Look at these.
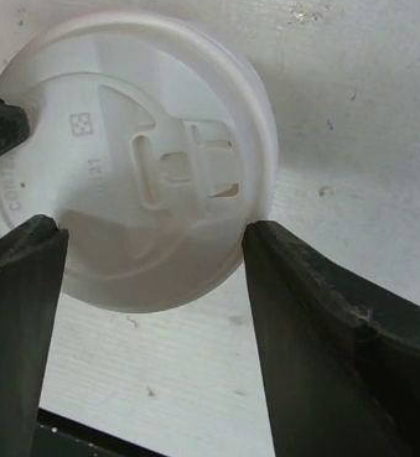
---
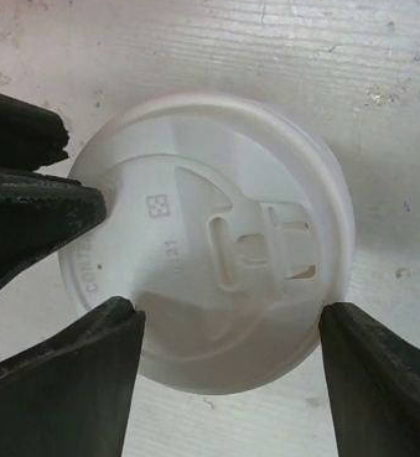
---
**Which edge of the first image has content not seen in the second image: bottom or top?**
Bottom

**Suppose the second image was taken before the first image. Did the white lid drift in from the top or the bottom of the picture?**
The bottom

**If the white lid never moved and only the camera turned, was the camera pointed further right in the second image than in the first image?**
No

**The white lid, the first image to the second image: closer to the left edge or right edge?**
Right edge

